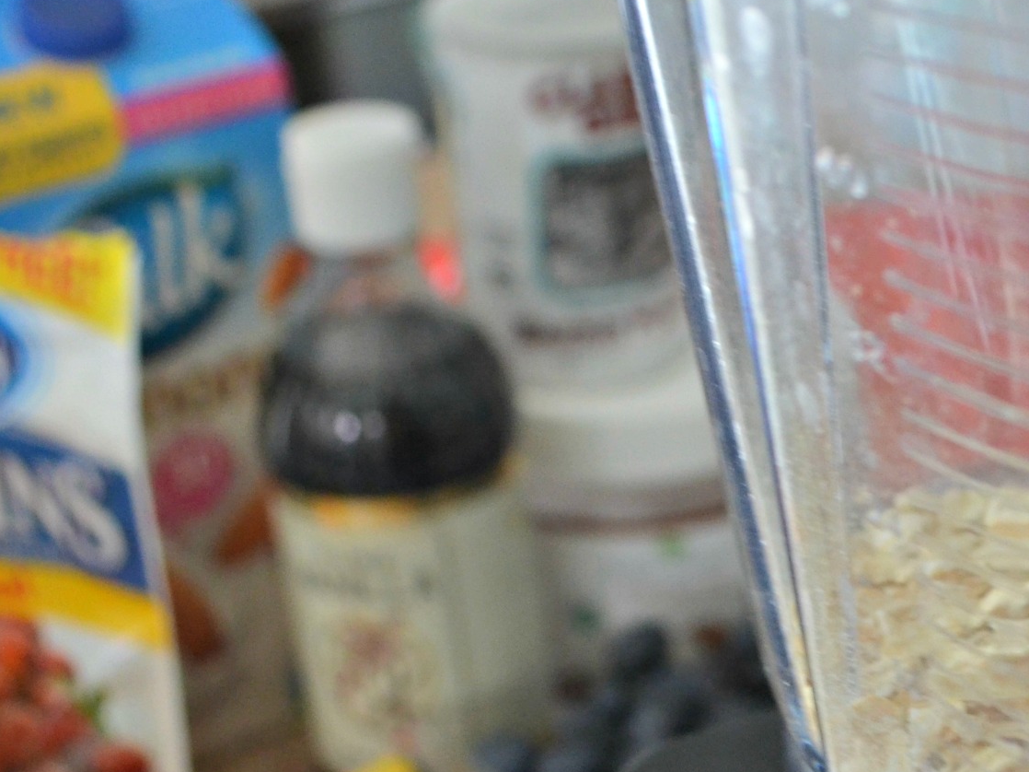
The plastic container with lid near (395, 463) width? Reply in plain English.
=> For the plastic container with lid near (395, 463), the width is 6.3 cm.
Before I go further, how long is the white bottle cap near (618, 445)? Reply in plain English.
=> Measured end to end, the white bottle cap near (618, 445) is approximately 5.5 cm.
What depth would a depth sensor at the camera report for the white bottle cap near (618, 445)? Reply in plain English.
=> In this image, the depth of the white bottle cap near (618, 445) is roughly 82.2 cm.
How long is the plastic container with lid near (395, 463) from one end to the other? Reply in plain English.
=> Taking its longest dimension, the plastic container with lid near (395, 463) measures about 17.0 cm.
